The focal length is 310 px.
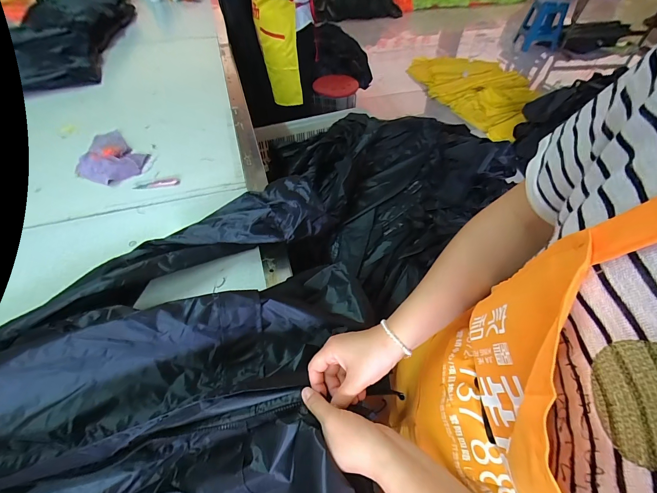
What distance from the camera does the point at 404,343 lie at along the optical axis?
1.090 feet

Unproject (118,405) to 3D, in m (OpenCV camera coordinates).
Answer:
(-0.279, 0.211, 0.407)

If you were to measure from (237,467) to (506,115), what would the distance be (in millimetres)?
2856

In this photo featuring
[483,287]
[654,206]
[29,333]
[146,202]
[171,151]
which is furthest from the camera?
[171,151]

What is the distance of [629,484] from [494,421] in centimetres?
11.2

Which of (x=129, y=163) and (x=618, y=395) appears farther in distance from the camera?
(x=129, y=163)

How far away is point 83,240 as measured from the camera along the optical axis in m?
0.616

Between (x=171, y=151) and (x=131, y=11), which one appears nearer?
(x=171, y=151)

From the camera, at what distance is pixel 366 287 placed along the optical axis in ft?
2.737

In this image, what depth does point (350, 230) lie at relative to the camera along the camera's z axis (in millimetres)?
950

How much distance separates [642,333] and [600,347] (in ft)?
0.077

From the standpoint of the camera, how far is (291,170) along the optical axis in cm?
105.7

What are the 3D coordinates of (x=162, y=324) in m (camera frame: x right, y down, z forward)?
(-0.217, 0.102, 0.400)

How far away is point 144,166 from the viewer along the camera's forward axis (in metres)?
0.771

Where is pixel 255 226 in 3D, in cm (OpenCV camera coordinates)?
(-13.1, -3.6, 54.7)

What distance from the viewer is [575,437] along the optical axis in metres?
0.183

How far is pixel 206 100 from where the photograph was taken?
957 mm

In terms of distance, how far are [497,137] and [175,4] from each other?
89.94 inches

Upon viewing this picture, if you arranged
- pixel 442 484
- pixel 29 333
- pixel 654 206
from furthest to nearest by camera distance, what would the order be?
pixel 29 333 > pixel 442 484 > pixel 654 206

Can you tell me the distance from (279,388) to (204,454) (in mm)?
124

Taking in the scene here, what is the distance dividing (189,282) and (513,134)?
2.540 m

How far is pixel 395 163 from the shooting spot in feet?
3.262

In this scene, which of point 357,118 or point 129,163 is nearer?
point 129,163
